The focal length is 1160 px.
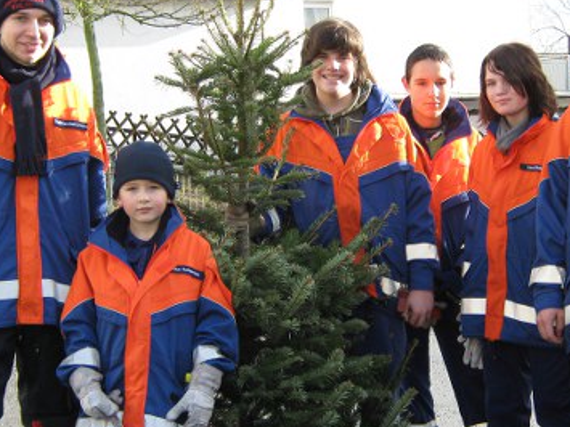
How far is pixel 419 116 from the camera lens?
577cm

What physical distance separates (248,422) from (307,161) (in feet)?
4.22

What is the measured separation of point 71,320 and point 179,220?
0.56 metres

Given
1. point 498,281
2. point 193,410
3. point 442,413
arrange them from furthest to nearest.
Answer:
point 442,413
point 498,281
point 193,410

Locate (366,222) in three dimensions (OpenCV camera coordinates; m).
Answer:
(0.36, 0.04, 5.08)

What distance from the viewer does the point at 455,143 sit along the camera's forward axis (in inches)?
223

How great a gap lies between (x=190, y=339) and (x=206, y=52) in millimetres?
1217

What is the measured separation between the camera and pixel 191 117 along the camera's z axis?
486cm

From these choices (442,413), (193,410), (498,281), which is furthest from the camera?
(442,413)

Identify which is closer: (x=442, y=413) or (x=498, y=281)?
(x=498, y=281)

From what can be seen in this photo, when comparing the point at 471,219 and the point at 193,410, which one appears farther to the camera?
the point at 471,219

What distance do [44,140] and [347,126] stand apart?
54.7 inches

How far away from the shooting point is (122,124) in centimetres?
2039

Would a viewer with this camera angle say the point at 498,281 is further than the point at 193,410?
Yes

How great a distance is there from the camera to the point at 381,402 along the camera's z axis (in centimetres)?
485

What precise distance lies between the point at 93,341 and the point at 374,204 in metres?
1.45

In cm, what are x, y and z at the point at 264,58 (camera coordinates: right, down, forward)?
(-8, -63, 468)

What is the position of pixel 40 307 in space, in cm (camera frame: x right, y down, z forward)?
(-96, 37, 460)

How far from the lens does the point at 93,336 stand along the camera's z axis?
443 cm

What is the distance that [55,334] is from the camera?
470cm

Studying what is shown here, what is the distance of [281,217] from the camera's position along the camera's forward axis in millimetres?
5221

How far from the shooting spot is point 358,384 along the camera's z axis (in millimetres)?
4784

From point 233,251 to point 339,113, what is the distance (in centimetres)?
91
